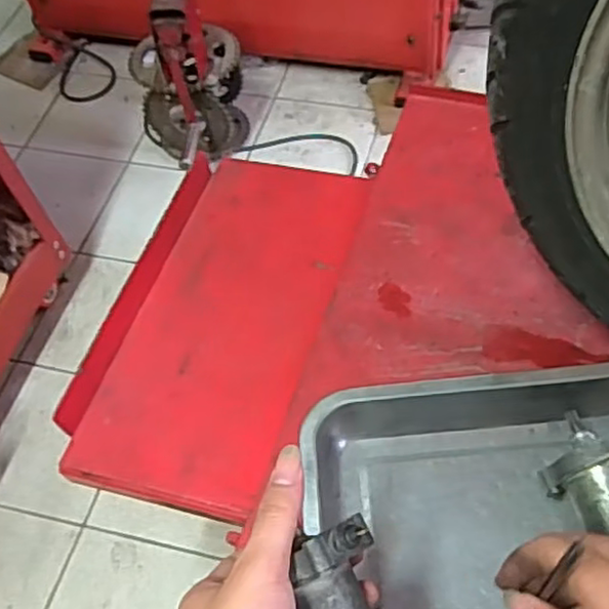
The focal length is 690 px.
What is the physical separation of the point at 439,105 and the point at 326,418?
383mm

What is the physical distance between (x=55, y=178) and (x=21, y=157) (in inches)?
3.45

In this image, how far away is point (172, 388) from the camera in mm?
599

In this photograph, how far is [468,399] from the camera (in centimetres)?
51.4

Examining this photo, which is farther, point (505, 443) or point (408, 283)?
point (408, 283)

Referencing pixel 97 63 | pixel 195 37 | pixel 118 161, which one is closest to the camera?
pixel 195 37

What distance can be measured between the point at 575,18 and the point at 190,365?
15.47 inches

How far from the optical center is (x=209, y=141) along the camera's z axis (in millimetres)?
1175

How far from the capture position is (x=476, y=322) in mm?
583

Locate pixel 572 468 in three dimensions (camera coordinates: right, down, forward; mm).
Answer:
(184, 112, 455)

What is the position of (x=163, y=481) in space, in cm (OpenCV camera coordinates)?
(-11.1, 14.1, 55.1)

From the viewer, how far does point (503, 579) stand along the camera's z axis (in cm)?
34.5

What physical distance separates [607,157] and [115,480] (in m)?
0.44

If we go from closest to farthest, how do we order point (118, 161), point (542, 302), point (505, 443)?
point (505, 443), point (542, 302), point (118, 161)

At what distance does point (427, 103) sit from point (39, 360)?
658 millimetres

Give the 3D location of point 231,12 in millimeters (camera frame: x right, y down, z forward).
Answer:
(-131, -531, 1342)

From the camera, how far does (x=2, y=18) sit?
1476 mm

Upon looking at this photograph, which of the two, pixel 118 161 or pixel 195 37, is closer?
pixel 195 37

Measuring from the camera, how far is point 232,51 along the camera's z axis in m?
1.13

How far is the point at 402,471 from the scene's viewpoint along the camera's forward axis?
512 mm

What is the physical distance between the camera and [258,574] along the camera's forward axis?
0.30 m

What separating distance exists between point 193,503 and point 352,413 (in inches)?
5.80

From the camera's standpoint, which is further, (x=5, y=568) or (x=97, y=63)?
(x=97, y=63)
